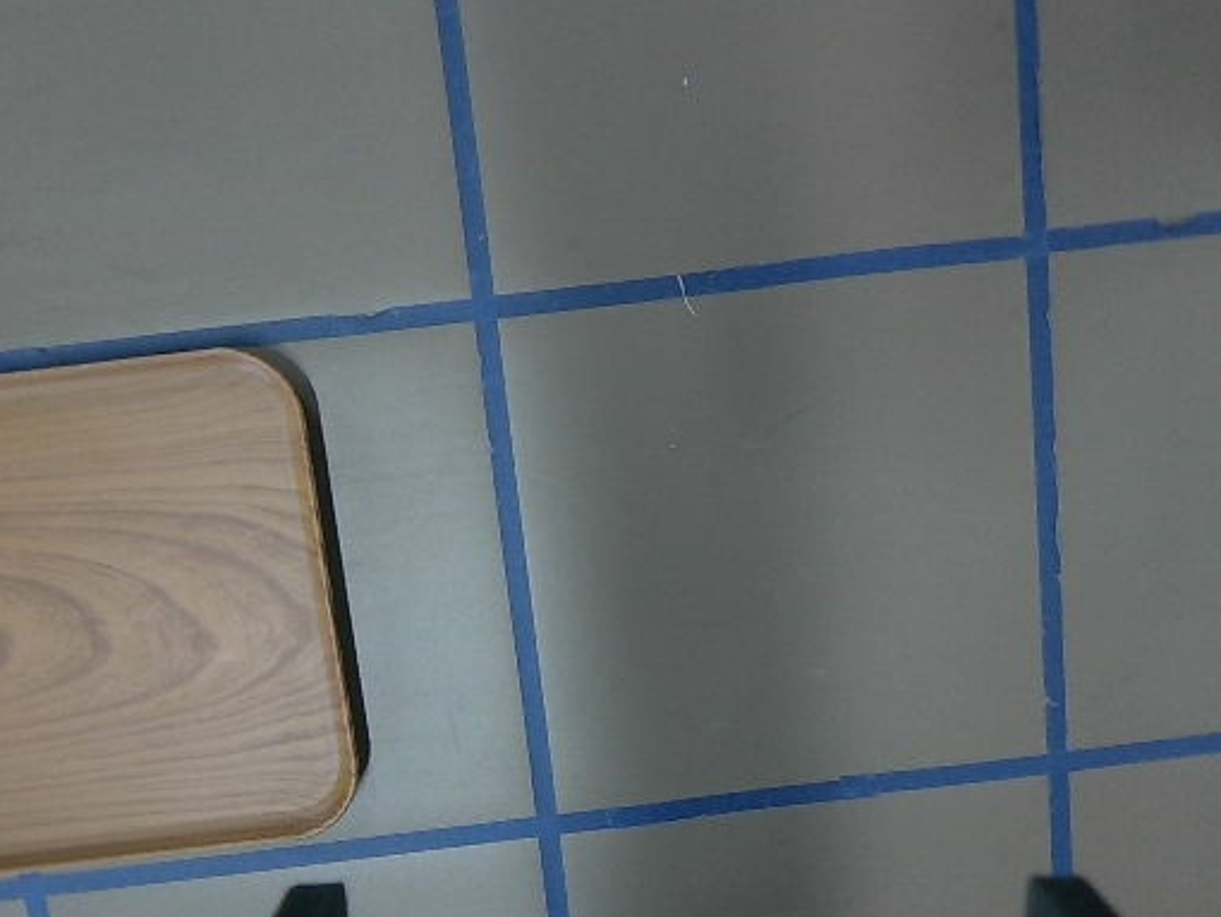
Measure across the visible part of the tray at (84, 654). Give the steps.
True size ≈ 22.3 cm
Edges: (35, 374), (92, 859)
Size in pixels = sqrt((92 - 35)^2 + (859 - 374)^2) = 488 px
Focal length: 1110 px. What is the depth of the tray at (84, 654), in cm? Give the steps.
Distance from the camera = focal length * true size / size in pixels = 1110 * 22.3 / 488 = 50.7 cm
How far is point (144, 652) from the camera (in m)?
0.50
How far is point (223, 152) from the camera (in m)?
0.47
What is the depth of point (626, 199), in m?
0.47
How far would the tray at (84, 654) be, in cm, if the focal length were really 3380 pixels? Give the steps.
Distance from the camera = focal length * true size / size in pixels = 3380 * 22.3 / 488 = 154.5 cm
